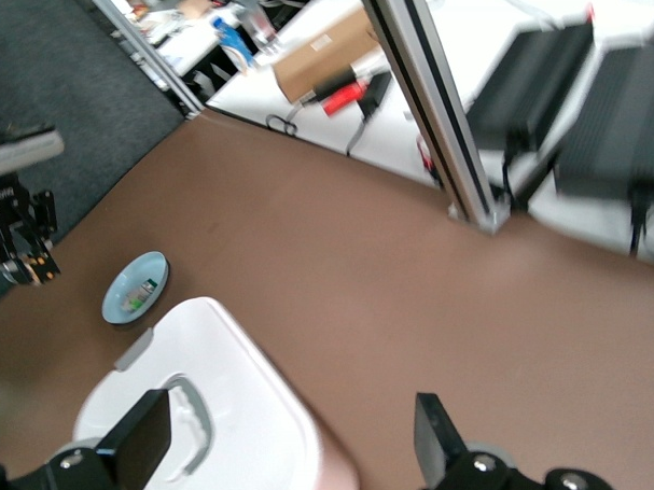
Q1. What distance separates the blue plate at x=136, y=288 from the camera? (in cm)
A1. It's about 91.9 cm away.

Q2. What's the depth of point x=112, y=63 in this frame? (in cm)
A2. 134.0 cm or so.

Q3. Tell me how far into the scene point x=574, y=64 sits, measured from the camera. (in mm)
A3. That's 657 mm.

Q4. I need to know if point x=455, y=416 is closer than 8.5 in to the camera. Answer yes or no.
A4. No

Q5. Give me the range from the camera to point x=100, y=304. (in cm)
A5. Somewhere near 99.2 cm.

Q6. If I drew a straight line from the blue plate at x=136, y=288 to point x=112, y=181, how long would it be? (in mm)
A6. Best guess: 701 mm.

